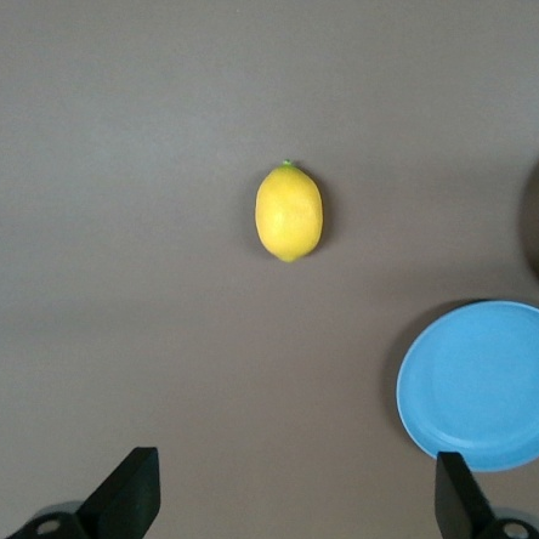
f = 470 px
[INFO] Up/down to aim the gripper at the lemon seen at (288, 213) (camera frame): Up
[INFO] gap fingertips the blue plate seen at (492, 379): 398 mm
[INFO] lateral correction for the lemon seen at (288, 213): Left 25 mm
[INFO] the lemon seen at (288, 213) forward distance from tips along the tool axis: 264 mm
